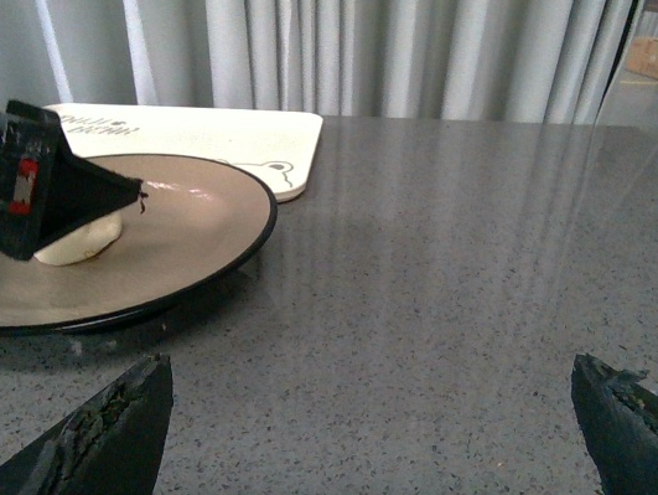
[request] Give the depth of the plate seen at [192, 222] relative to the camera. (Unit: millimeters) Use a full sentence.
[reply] The depth of the plate seen at [192, 222] is 350 millimeters.
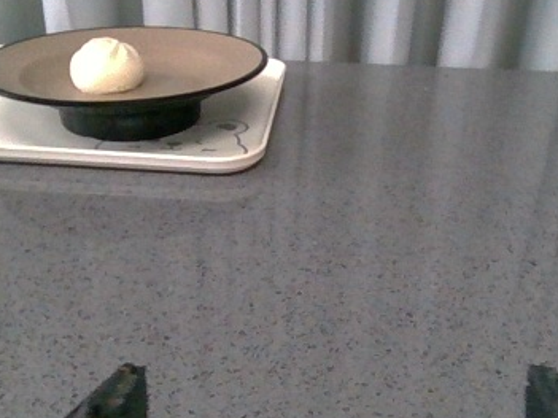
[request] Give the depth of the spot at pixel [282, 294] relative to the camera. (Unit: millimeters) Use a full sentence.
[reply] The depth of the spot at pixel [282, 294] is 317 millimeters.
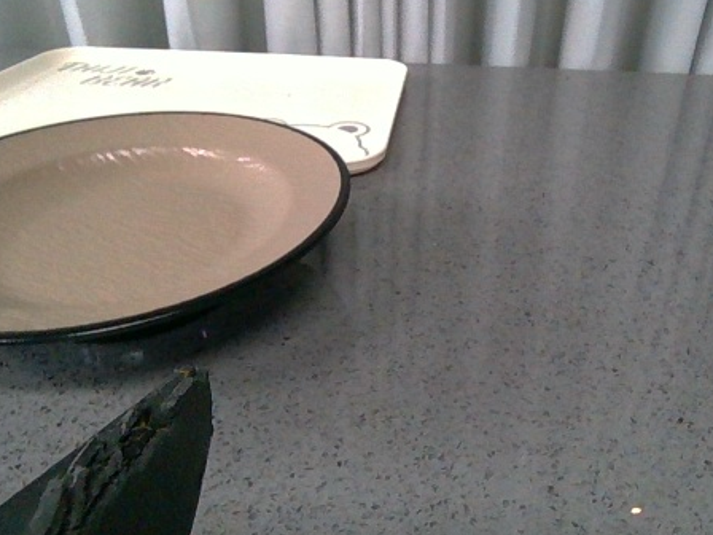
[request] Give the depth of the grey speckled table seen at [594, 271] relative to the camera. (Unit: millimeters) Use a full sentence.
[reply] The depth of the grey speckled table seen at [594, 271] is 338 millimeters.
